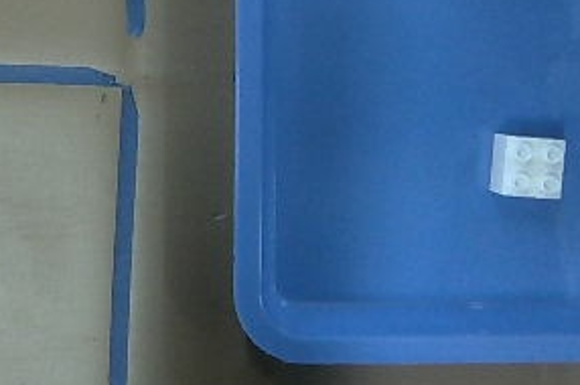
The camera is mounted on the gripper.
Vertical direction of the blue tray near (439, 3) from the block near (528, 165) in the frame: up
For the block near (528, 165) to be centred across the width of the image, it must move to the left.
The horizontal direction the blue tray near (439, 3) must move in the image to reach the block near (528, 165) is right.
